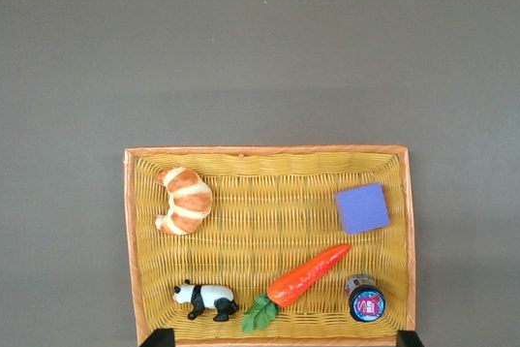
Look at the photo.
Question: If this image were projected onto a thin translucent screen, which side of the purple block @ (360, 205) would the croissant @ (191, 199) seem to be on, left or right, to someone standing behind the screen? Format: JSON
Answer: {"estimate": "right"}

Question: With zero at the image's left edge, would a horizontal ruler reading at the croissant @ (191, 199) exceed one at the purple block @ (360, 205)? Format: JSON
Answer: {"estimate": "no"}

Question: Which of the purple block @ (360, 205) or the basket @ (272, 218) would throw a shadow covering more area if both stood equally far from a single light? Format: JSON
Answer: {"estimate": "the basket"}

